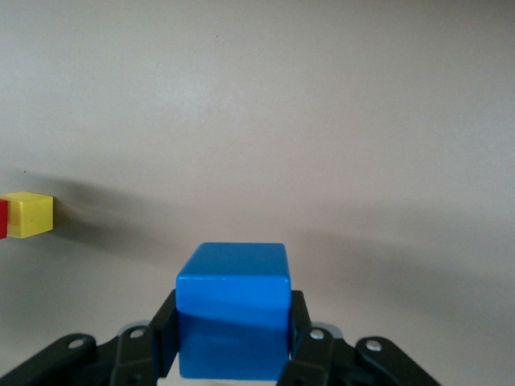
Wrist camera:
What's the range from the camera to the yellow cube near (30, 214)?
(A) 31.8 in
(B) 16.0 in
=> (B) 16.0 in
